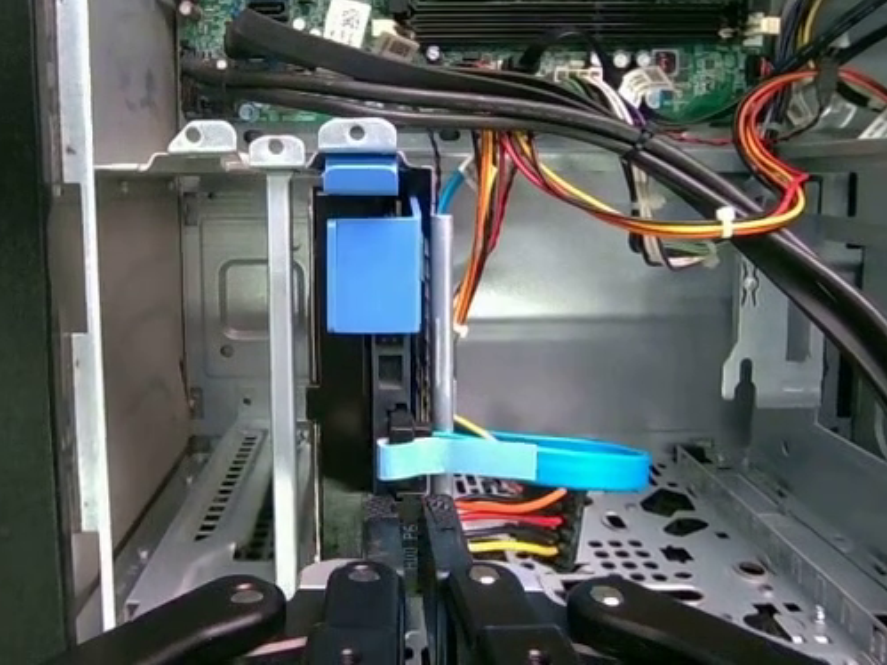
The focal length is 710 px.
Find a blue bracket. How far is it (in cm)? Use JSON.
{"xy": [551, 461], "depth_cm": 15.3}
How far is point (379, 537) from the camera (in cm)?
14.2
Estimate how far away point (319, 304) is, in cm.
16.3
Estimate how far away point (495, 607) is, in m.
0.101
